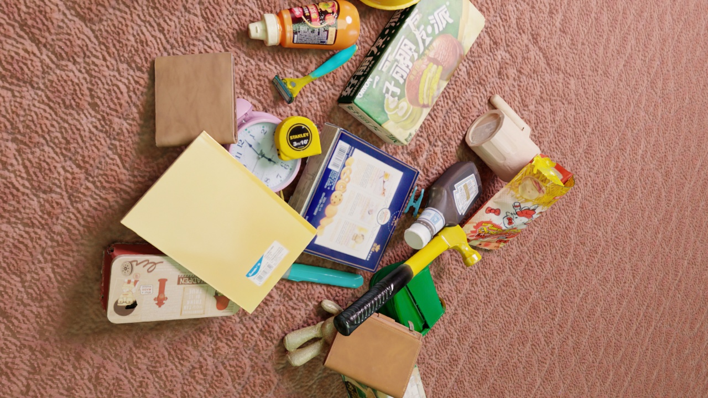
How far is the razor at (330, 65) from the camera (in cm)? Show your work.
Edges: (283, 98), (356, 44)
Physical size across the view ≈ 12.8 cm
Apparent size = √((356 - 283)² + (98 - 44)²) = 91 px
Focal length ≈ 510 px
Depth = focal length · physical size / apparent size = 510 · 12.8 / 91 = 71.7 cm
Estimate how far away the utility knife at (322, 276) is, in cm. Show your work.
Edges: (286, 271), (363, 280)
Physical size across the view ≈ 12.2 cm
Apparent size = √((363 - 286)² + (280 - 271)²) = 78 px
Depth = focal length · physical size / apparent size = 510 · 12.2 / 78 = 79.8 cm
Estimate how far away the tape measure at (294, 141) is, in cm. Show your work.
Edges: (274, 137), (319, 137)
Physical size across the view ≈ 6.0 cm
Apparent size = 319 - 274 = 45 px
Depth = focal length · physical size / apparent size = 510 · 6.0 / 45 = 68.0 cm
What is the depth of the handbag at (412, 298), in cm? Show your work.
Edges: (393, 263), (424, 336)
Physical size across the view ≈ 13.4 cm
Apparent size = √((424 - 393)² + (336 - 263)²) = 79 px
Depth = focal length · physical size / apparent size = 510 · 13.4 / 79 = 86.5 cm
